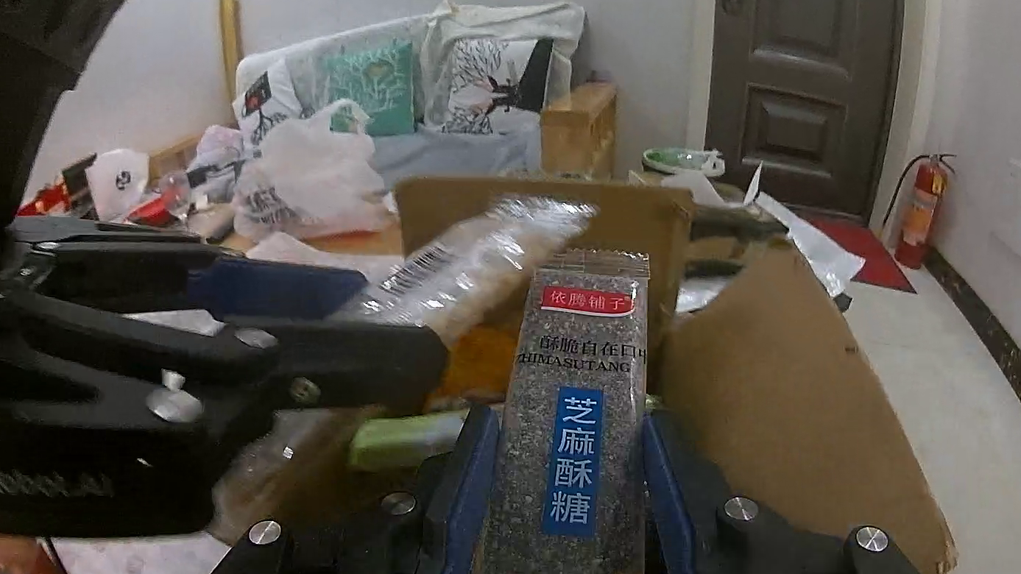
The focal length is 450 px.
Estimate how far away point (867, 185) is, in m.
1.799
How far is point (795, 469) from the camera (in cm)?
11.3
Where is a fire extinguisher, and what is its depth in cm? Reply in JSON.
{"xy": [931, 178], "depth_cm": 130.1}
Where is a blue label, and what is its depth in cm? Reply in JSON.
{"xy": [575, 457], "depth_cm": 12.0}
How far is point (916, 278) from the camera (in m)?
1.467
